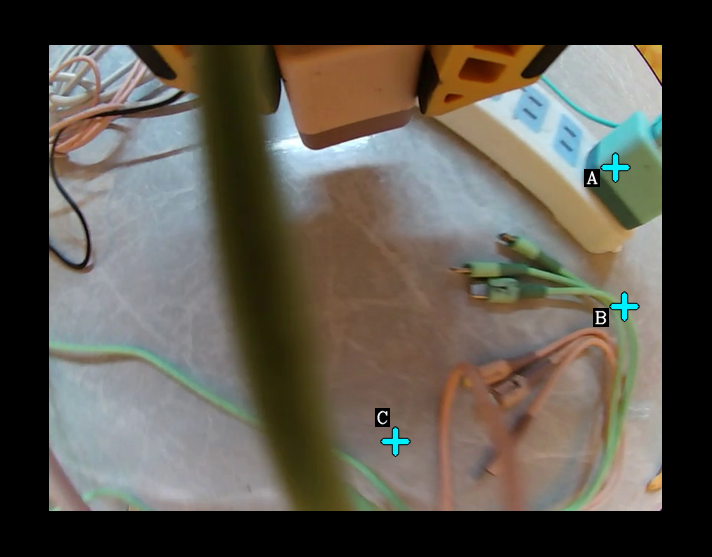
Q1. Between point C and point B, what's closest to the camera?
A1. point C

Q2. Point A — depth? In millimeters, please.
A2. 95

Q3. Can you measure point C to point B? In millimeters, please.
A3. 155

